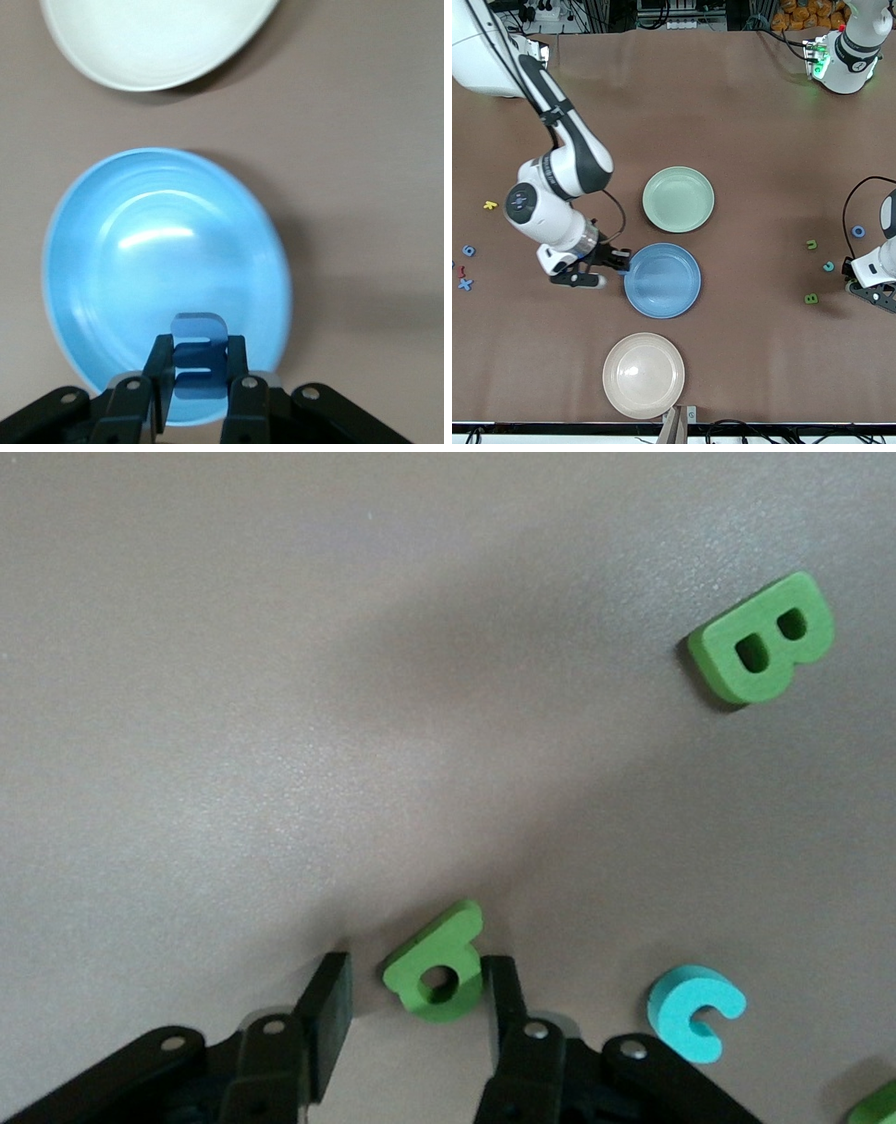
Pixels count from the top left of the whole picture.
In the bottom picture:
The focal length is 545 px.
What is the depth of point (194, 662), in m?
0.14
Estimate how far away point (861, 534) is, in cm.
14.1
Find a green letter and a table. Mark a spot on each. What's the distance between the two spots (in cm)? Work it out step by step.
Green letter: pixel (437, 966), depth ~ 15.4 cm
Table: pixel (352, 662), depth ~ 14.5 cm
Offset in the image plane ~ 8.7 cm
Depth offset = 15.4 - 14.5 = 0.9 cm
Straight-line distance = sqrt(offset in the image plane**2 + depth offset**2) = sqrt(8.7**2 + 0.9**2) = 8.7 cm
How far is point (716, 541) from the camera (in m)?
0.14
